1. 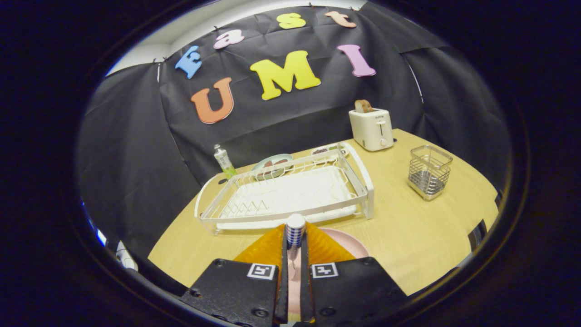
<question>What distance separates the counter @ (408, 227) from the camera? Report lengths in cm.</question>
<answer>Approx. 18.1 cm</answer>
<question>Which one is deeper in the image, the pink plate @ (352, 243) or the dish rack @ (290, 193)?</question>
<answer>The dish rack</answer>
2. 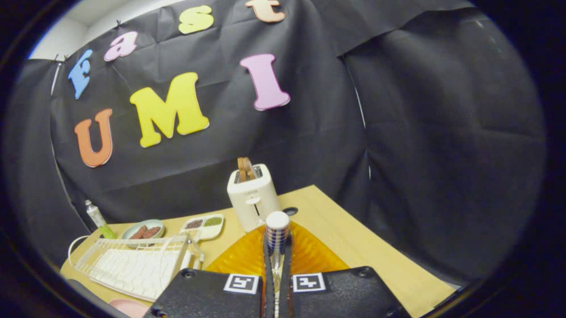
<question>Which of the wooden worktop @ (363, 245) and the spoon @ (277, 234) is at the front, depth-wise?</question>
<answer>The spoon</answer>
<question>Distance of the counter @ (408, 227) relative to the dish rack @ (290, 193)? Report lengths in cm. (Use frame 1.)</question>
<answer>Approx. 33.2 cm</answer>
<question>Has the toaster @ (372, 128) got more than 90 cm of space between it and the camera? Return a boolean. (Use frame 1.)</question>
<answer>False</answer>
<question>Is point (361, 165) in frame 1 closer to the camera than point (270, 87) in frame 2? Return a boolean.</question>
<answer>True</answer>
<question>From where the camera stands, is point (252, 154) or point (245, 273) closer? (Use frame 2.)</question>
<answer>Point (245, 273)</answer>
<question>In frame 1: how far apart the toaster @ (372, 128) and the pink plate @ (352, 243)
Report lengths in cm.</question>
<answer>Approx. 46.2 cm</answer>
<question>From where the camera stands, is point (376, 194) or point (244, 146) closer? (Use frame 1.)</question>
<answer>Point (376, 194)</answer>
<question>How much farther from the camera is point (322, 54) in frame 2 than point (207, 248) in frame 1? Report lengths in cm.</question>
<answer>50.8 cm</answer>
